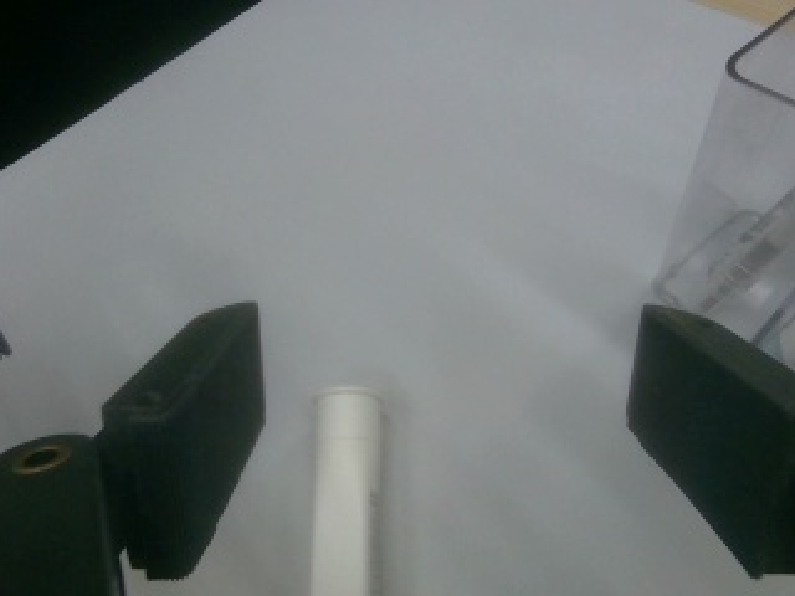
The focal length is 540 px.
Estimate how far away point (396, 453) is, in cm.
20.3
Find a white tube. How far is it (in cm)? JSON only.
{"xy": [344, 567], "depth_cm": 16.7}
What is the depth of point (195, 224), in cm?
28.5
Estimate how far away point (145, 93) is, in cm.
35.8
